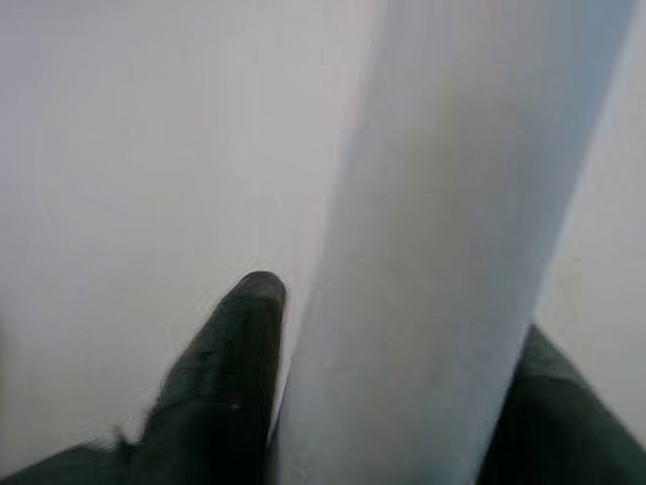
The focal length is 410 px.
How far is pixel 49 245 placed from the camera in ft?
2.828

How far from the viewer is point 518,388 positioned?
60 millimetres

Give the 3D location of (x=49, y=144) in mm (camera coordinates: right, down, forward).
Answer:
(-568, -201, 842)

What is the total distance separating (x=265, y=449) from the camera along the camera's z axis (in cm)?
6.8

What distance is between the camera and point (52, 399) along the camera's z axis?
0.924m

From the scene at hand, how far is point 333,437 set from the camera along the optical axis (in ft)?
0.203

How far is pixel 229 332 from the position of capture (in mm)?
67

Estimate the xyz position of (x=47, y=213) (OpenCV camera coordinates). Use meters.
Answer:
(-0.581, -0.061, 0.855)

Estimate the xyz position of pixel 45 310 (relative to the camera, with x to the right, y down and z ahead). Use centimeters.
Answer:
(-60.7, 14.6, 88.7)

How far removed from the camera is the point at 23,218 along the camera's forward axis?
0.870 meters

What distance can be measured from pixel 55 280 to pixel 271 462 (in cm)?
98.3

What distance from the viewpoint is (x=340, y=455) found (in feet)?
0.201

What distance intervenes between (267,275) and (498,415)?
0.053 metres

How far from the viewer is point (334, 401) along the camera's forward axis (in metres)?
0.062
